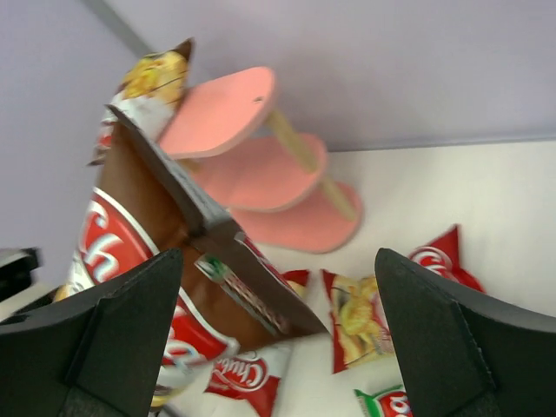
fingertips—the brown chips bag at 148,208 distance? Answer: 0.089 m
